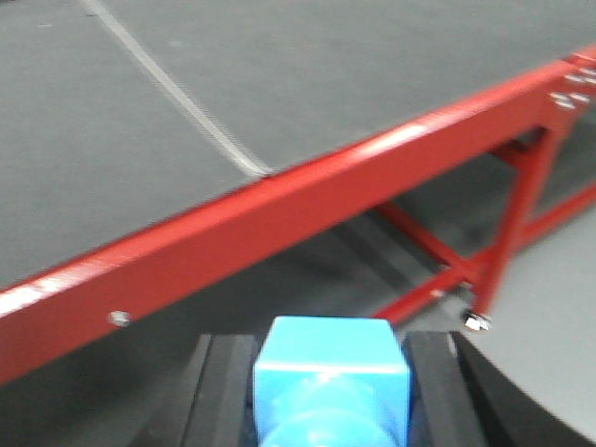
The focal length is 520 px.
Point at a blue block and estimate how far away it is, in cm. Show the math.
Position in the image: (330, 375)
Edge pixels: (253, 404), (408, 408)
Size in the image = √((408 − 253)² + (408 − 404)²) = 155 px
Actual size ≈ 3.0 cm
Distance from the camera = focal length × actual size / size in the image = 520 × 3.0 / 155 = 10.1 cm
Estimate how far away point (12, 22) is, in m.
0.934
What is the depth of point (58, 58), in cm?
86.1
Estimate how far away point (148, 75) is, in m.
0.820
